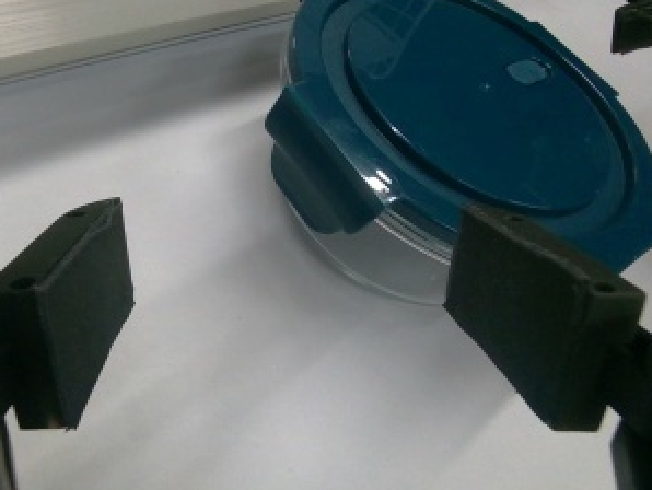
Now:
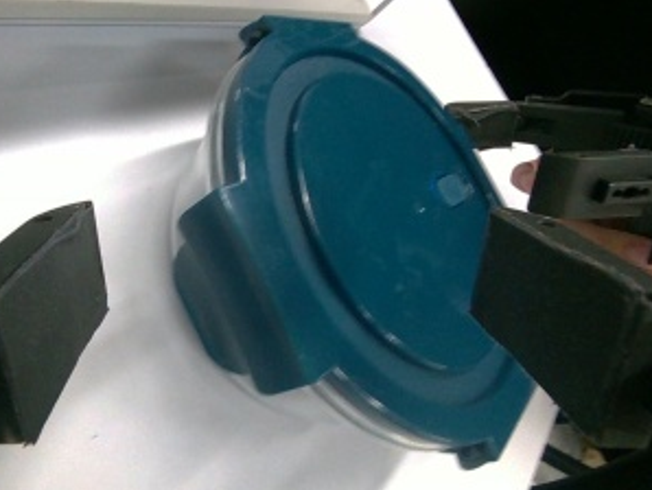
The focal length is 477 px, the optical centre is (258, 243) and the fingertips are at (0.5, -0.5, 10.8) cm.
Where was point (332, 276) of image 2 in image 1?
[392, 134]
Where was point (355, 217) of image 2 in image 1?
[418, 97]
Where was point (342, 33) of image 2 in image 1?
out of view
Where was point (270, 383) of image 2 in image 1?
[353, 223]
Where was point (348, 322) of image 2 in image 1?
[419, 172]
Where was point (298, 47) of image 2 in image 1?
out of view
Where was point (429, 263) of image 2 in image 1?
[501, 125]
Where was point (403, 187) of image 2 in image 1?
[466, 72]
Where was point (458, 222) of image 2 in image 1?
[535, 95]
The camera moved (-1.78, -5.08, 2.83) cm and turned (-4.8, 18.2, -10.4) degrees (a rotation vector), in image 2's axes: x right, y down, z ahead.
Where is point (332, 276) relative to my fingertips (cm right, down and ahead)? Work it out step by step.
Same point in image 1: (392, 134)
Lens distortion: small
With the camera's turn undone = (392, 134) rotated by (4.8, -18.2, 10.4) degrees = (259, 109)
Disparity in y = 109 - 276 = -167 px
Pixels from centre = 109 - 243 = -134 px
Depth = (focal length · move down - pixels from centre · move ahead) / disparity = (477 · (-5.08) - (-134) · 2.83) / (-167) = (-2423.16 - (-379.22)) / (-167) = -2043.94 / (-167) = 12.2 cm
Right of the camera = (x - centre x) · depth / focal length = (332 - 258) · 12.2 / 477 = 1.9 cm
Down from the camera = (y - centre y) · depth / focal length = (276 - 243) · 12.2 / 477 = 0.8 cm
Offset = (right, down, depth) - fingertips = (1.9, 0.8, 12.2) - (0.5, -0.5, 10.8) = (1.4, 1.3, 1.4) cm
If I closed now, would that point be between the fingertips? maybe
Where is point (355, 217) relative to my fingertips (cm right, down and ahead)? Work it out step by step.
Same point in image 1: (418, 97)
Lens distortion: small
With the camera's turn undone = (418, 97) rotated by (4.8, -18.2, 10.4) degrees = (290, 80)
Disparity in y = 80 - 217 = -137 px
Pixels from centre = 80 - 243 = -163 px
Depth = (focal length · move down - pixels from centre · move ahead) / disparity = (477 · (-5.08) - (-163) · 2.83) / (-137) = (-2423.16 - (-461.29)) / (-137) = -1961.87 / (-137) = 14.3 cm
Right of the camera = (x - centre x) · depth / focal length = (355 - 258) · 14.3 / 477 = 2.9 cm
Down from the camera = (y - centre y) · depth / focal length = (217 - 243) · 14.3 / 477 = -0.8 cm
Offset = (right, down, depth) - fingertips = (2.9, -0.8, 14.3) - (0.5, -0.5, 10.8) = (2.4, -0.3, 3.5) cm
If I closed now, would that point be between the fingertips? no
